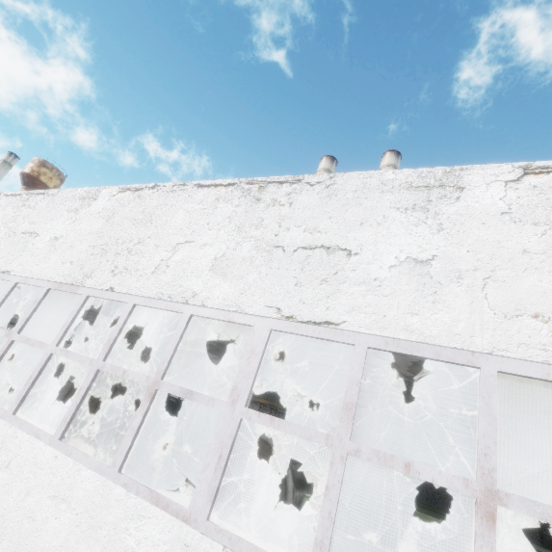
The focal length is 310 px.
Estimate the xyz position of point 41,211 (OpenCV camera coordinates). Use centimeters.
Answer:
(-643, -176, 860)

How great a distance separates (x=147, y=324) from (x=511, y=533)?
70.4 feet

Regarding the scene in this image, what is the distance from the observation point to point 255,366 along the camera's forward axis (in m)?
4.00

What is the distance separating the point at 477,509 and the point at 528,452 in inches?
752

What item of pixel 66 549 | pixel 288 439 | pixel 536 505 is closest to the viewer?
pixel 536 505

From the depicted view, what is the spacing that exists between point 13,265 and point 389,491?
20.2m

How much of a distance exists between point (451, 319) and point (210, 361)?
22.1m

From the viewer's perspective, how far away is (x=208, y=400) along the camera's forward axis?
3.97 meters

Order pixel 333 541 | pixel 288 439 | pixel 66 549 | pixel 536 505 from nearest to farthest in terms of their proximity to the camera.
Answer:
1. pixel 536 505
2. pixel 66 549
3. pixel 288 439
4. pixel 333 541

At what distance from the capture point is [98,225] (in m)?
7.15

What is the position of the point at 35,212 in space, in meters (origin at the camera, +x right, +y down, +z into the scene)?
(-6.70, -1.76, 8.71)

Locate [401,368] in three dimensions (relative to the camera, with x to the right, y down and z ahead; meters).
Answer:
(4.29, 3.18, 10.41)

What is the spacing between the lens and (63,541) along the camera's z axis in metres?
3.61

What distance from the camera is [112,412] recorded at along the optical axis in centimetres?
1221

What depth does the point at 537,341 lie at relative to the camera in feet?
10.00

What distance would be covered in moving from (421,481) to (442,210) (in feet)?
60.7

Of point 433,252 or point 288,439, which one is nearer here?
point 433,252

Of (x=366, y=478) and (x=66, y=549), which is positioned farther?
(x=366, y=478)

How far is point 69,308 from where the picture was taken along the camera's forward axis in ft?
60.6

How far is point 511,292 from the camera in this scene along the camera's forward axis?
3.38m

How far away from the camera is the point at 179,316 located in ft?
45.0

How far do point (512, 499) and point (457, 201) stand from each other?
3400 mm

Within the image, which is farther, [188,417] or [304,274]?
[188,417]
